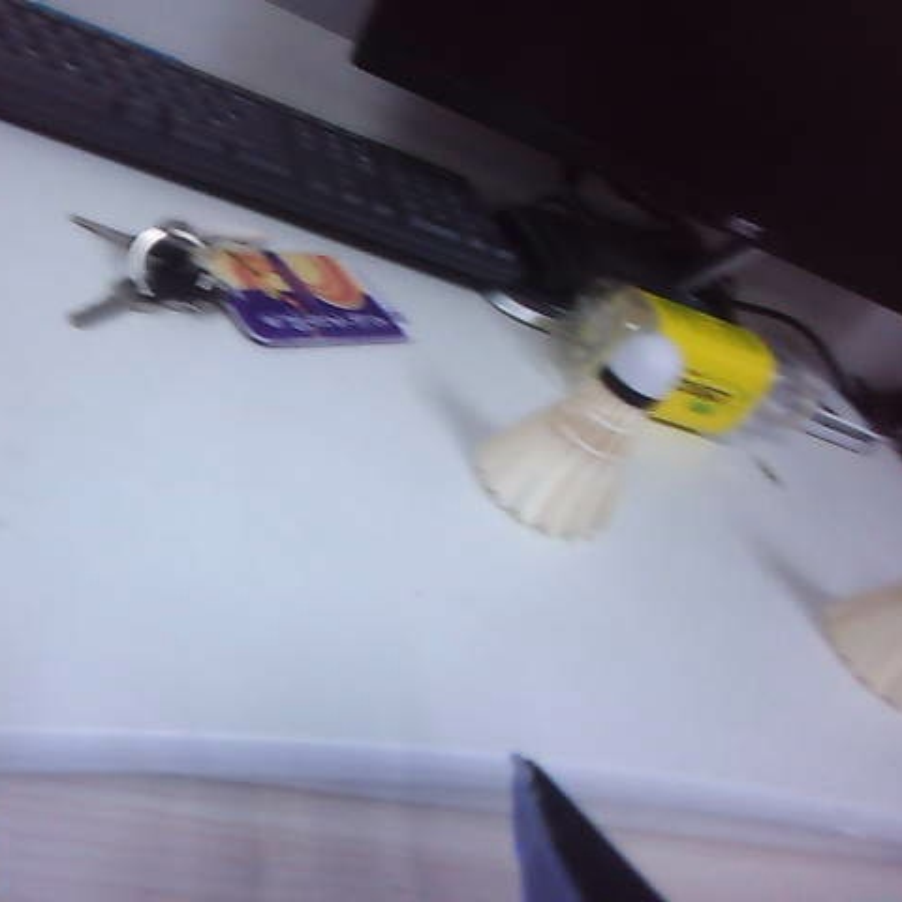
The straight-line distance between the gripper tips and the keyboard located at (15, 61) is forty-two centimetres.
Right now, the yellow label is forty-four centimetres from the gripper tips.
